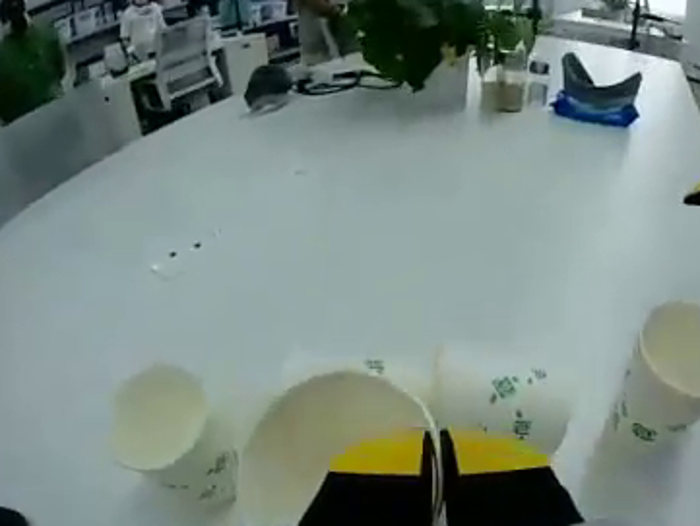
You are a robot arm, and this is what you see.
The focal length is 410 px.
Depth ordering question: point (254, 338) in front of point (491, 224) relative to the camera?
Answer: Yes
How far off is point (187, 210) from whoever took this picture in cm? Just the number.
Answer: 57.8
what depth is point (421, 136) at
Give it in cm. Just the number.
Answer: 66.9
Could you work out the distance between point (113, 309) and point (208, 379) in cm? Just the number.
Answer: 18.3
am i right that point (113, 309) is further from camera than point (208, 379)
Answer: Yes
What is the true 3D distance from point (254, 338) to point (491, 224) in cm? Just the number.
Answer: 28.3
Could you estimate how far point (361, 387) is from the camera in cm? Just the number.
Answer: 13.2
